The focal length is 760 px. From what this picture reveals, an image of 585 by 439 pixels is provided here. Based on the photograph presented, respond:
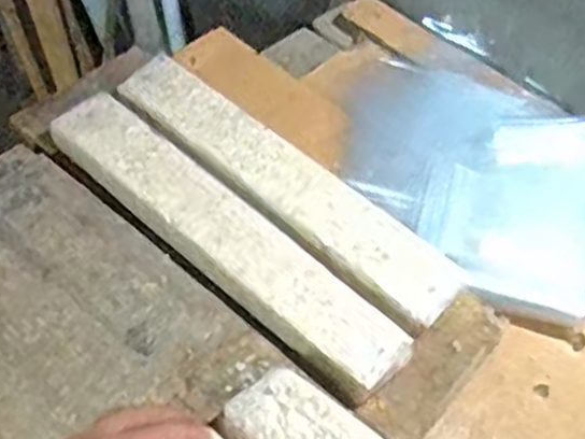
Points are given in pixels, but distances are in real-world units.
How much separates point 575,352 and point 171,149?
1.322 feet

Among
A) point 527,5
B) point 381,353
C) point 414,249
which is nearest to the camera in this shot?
point 381,353

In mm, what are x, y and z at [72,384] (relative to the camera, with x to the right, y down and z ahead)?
(-165, 124, 566)

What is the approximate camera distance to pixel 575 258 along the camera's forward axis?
2.247 ft

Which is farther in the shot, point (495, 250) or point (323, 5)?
point (323, 5)

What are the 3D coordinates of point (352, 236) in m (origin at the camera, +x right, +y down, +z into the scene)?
(0.051, 0.014, 0.653)

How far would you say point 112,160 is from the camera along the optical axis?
668mm

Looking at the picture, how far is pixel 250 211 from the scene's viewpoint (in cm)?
65.1

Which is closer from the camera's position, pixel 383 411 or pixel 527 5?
pixel 383 411

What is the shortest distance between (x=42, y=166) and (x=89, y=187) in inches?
2.02

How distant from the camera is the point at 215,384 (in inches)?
22.78

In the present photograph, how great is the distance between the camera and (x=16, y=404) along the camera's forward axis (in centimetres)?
55.2

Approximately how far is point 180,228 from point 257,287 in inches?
3.34

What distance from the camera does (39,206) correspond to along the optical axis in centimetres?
66.1

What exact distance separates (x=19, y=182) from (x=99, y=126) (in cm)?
8.6

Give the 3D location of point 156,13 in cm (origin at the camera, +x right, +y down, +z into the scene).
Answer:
(-22.4, -33.9, 124.5)

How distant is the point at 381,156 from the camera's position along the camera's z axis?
2.540ft

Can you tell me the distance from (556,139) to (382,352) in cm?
32.2

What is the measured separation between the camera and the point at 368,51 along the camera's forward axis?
0.902 metres

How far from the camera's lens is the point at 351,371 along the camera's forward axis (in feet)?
1.922

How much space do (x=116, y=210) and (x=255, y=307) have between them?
152 millimetres

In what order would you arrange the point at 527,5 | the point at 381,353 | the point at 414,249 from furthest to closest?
1. the point at 527,5
2. the point at 414,249
3. the point at 381,353

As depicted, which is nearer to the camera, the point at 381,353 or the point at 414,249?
the point at 381,353
